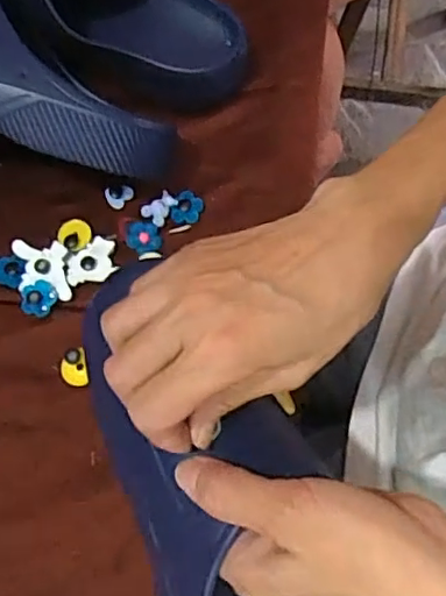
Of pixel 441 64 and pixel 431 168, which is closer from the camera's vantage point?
pixel 431 168

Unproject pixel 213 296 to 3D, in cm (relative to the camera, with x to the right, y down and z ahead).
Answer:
(-0.4, -0.1, 26.1)

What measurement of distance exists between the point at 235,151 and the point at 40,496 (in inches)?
10.93

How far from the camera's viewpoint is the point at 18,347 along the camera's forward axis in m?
0.452

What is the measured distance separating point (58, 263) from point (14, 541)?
0.178 metres

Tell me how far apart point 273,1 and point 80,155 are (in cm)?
23.2

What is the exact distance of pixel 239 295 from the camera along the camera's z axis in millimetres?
261

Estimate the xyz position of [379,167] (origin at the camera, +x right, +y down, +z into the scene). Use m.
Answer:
(0.072, -0.061, 0.298)

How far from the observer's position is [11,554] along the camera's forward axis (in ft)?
1.338

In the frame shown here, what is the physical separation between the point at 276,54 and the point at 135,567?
1.252 feet

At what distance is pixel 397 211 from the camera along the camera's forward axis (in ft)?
0.921

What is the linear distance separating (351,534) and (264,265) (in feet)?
0.345

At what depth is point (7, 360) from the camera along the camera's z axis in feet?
1.474

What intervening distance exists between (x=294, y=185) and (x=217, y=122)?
8.4cm

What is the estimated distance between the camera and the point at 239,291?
0.858ft

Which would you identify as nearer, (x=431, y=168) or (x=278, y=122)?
(x=431, y=168)

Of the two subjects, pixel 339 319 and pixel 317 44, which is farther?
pixel 317 44

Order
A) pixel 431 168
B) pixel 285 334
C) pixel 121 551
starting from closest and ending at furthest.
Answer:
pixel 285 334 < pixel 431 168 < pixel 121 551

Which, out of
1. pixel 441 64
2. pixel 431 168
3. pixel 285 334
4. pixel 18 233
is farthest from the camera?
pixel 441 64

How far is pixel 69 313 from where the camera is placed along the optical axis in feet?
1.496

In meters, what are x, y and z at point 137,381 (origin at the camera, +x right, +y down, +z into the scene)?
(-0.035, 0.033, 0.273)

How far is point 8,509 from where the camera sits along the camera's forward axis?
417mm

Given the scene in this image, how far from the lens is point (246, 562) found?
286 millimetres
